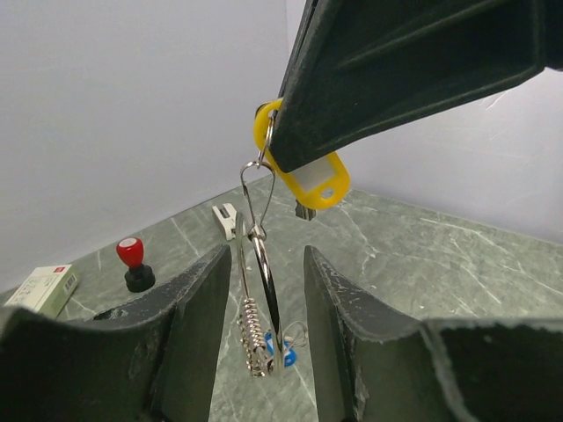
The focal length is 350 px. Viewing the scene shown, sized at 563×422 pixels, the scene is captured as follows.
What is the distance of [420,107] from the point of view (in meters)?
0.103

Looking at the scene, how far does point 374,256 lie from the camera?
539 millimetres

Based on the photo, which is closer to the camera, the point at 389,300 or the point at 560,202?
the point at 389,300

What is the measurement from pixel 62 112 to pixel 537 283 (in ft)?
2.405

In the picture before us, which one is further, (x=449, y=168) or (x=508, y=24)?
(x=449, y=168)

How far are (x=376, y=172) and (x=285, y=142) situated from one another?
2.295 feet

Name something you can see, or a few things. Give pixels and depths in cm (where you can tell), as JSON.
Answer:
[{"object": "dangling keyring", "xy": [266, 294]}, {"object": "yellow key tag", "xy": [310, 180], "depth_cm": 13.0}]

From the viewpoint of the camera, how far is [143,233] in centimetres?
65.3

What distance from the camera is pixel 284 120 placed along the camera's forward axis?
0.108 metres

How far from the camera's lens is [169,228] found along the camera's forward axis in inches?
26.12

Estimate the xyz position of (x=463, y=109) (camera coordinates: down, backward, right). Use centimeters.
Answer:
(-18.4, -60.2, 32.2)

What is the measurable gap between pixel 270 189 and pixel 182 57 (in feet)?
1.058

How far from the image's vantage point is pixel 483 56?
0.316 feet

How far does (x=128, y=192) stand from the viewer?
2.132ft

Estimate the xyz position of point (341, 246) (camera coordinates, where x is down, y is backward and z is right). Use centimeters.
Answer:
(5.4, -56.8, 10.1)

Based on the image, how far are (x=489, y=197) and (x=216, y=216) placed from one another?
504mm

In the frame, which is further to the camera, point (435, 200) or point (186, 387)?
point (435, 200)

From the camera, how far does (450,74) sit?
0.329ft
